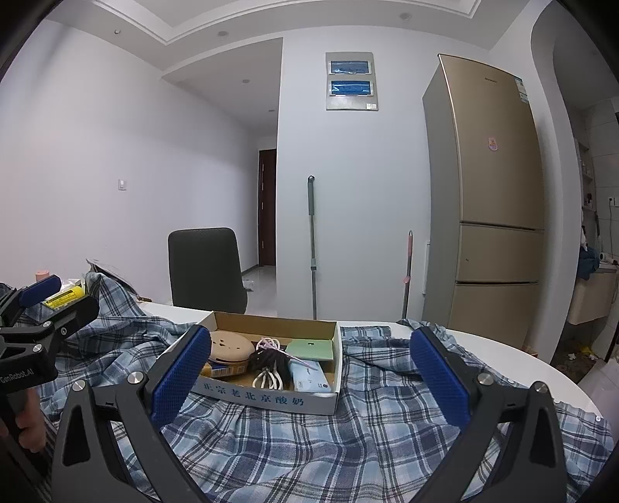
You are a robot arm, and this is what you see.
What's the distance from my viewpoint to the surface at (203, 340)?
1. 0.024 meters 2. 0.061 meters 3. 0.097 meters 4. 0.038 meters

3.

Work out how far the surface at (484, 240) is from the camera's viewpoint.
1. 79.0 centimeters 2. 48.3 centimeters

1.

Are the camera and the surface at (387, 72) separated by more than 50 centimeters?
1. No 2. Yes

2.

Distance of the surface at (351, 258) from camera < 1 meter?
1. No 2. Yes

1.

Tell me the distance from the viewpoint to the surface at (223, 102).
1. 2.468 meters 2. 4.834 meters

1.

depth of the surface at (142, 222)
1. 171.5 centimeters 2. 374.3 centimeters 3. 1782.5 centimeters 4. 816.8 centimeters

1.

